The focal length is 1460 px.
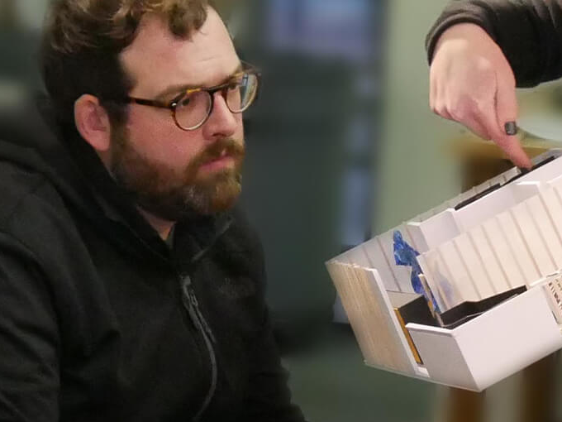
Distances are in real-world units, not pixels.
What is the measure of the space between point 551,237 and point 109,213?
47cm

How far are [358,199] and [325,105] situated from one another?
0.18 metres

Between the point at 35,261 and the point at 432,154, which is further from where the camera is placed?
the point at 432,154

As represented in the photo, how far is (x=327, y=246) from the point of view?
2716 millimetres

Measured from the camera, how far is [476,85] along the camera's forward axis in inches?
60.8

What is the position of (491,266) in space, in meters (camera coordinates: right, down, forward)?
(0.20, 0.05, 1.40)

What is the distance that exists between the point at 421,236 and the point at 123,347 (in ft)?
1.15

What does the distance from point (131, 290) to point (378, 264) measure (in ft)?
0.88

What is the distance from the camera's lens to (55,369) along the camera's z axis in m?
1.47

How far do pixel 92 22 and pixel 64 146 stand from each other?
139 mm

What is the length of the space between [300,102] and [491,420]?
67 cm

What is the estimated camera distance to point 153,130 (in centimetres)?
156

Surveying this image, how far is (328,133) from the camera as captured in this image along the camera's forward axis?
8.81 ft

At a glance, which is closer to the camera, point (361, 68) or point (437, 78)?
point (437, 78)

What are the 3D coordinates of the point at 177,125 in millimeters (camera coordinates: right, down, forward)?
(-110, -91, 1554)

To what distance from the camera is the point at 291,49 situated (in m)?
2.70

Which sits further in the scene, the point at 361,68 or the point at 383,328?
the point at 361,68

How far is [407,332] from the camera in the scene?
1.44 m

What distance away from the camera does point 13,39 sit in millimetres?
2733

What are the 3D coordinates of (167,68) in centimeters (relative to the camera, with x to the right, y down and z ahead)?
(-12, -15, 155)

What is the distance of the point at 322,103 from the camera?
2694 millimetres
